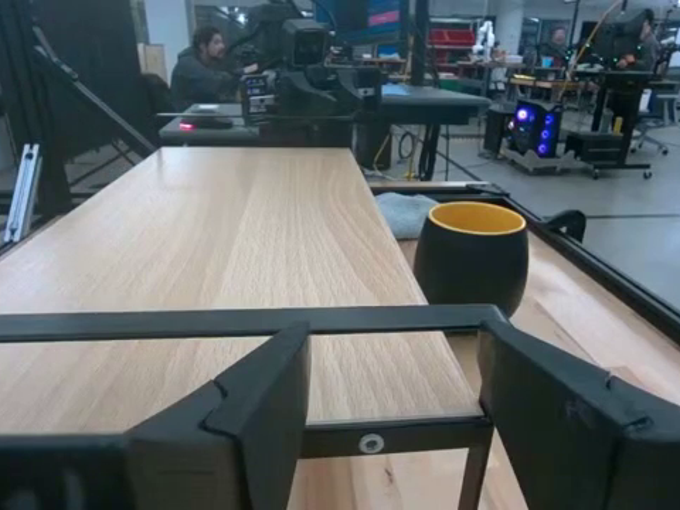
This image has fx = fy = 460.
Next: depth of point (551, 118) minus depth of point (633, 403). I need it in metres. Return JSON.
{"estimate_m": 4.33}

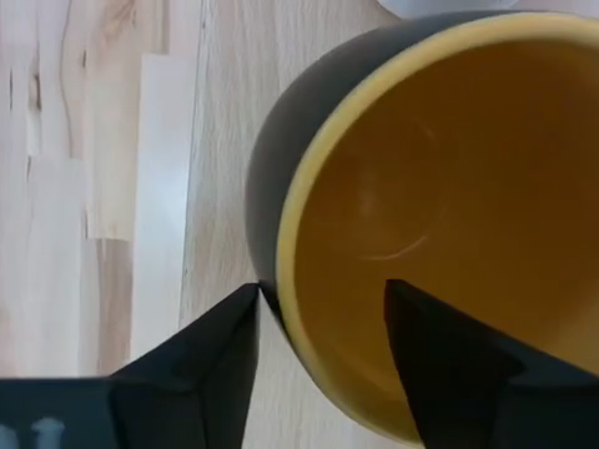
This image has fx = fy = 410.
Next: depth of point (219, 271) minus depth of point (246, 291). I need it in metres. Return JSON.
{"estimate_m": 0.24}

